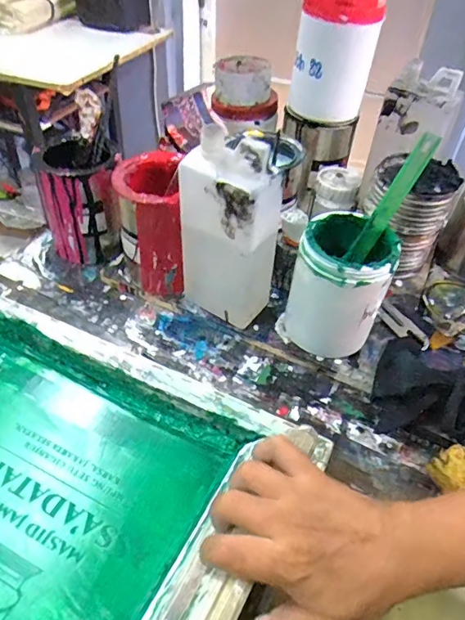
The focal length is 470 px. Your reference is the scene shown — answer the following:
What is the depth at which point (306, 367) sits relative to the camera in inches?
21.41

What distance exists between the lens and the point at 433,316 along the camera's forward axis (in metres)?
0.600

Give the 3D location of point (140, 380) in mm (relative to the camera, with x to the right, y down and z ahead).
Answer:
(-95, 73, 481)

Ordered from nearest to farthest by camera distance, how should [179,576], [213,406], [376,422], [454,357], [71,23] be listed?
[179,576] < [213,406] < [376,422] < [454,357] < [71,23]

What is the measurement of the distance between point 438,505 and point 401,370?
223 mm

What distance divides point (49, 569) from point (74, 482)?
74mm

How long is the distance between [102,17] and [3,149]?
64.1 centimetres

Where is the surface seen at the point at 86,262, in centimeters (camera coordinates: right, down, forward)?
(-20.5, -6.6, 65.5)

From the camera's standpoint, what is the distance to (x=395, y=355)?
54.5 centimetres

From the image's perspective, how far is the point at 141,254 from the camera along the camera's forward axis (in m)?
0.562

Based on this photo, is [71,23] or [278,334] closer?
[278,334]

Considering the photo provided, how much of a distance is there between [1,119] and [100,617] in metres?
1.576

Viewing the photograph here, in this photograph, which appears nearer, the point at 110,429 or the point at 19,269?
the point at 110,429

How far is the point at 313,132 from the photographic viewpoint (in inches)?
26.02

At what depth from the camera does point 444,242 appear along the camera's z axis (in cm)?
69.9

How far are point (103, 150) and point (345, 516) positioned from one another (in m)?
0.538

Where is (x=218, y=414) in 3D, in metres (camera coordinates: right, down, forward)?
(-0.013, 0.101, 0.452)

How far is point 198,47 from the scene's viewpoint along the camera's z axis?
1965 mm

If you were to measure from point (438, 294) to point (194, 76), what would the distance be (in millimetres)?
1767

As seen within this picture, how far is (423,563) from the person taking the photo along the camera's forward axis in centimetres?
30.1

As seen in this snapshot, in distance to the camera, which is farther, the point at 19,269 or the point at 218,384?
the point at 19,269

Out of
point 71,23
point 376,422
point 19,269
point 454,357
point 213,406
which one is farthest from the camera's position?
point 71,23

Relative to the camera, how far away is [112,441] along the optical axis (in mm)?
466
